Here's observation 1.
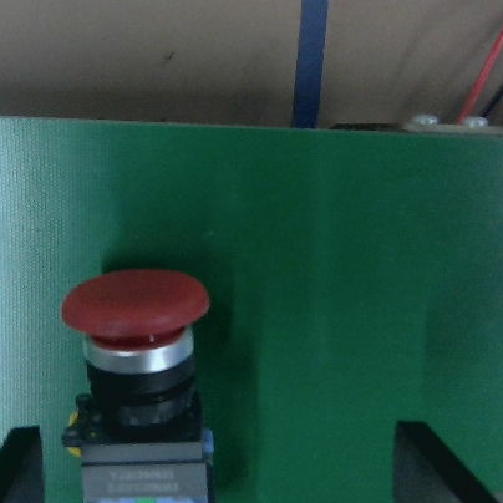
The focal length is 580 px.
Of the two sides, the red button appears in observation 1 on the left.
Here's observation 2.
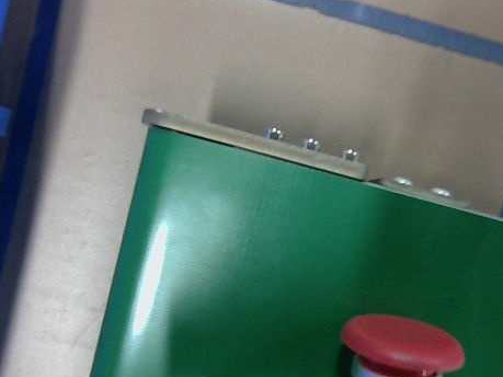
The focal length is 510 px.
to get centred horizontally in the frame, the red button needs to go left.
